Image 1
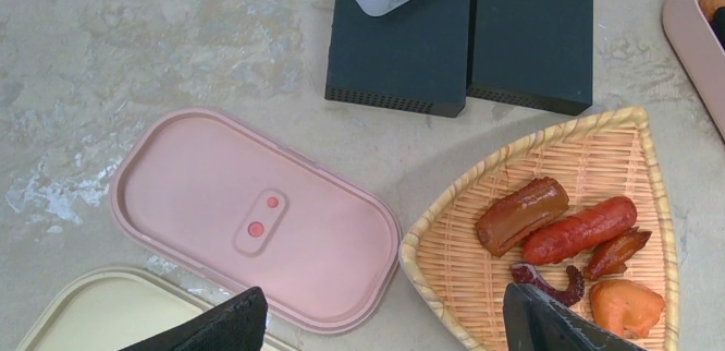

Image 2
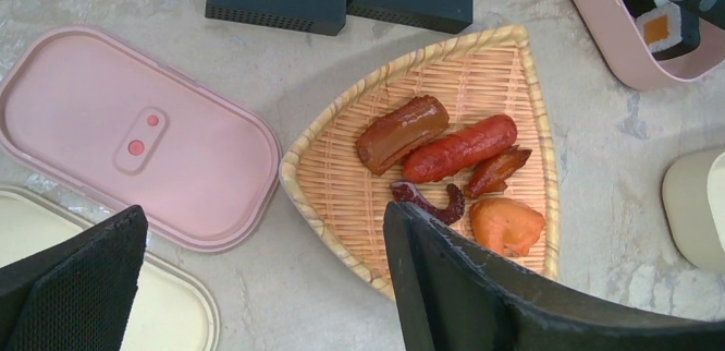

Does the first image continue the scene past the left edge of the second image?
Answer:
Yes.
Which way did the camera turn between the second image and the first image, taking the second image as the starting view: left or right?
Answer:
Left.
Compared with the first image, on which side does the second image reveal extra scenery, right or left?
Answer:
Right.
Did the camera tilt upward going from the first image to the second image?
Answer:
No.
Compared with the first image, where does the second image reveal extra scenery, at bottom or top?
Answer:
Bottom.
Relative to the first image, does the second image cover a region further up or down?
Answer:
Down.
